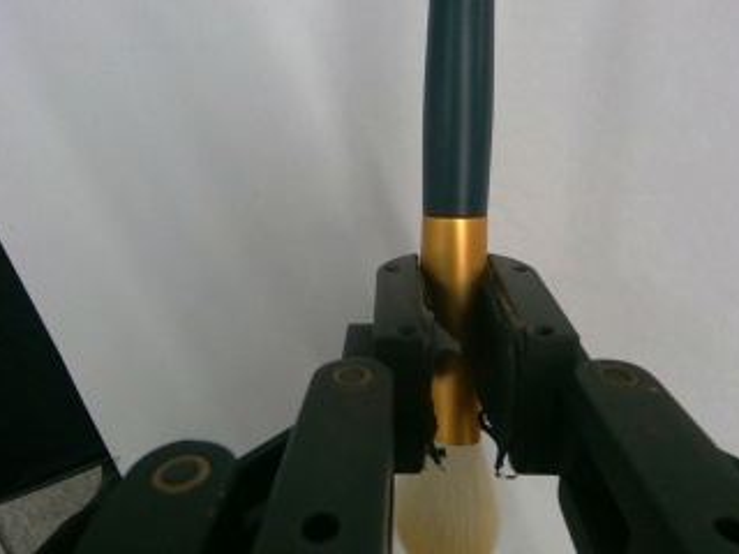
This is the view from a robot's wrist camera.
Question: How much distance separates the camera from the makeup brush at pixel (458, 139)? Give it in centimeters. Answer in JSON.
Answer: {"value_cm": 8.9}

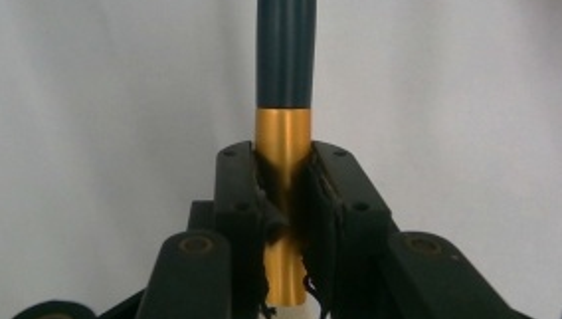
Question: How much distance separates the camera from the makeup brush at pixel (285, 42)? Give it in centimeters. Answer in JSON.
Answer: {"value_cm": 9.2}

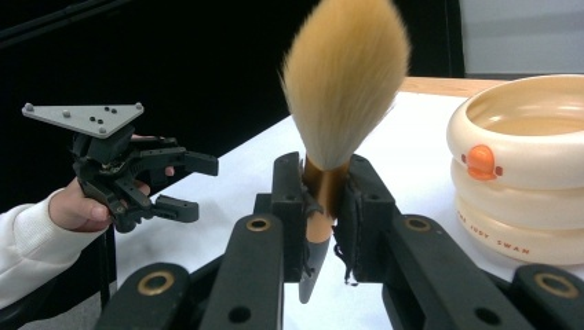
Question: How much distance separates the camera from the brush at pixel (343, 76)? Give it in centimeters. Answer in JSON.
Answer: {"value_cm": 6.7}

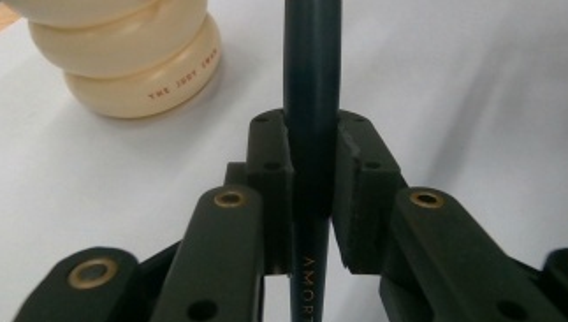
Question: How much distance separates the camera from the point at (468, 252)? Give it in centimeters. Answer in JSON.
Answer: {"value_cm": 6.1}

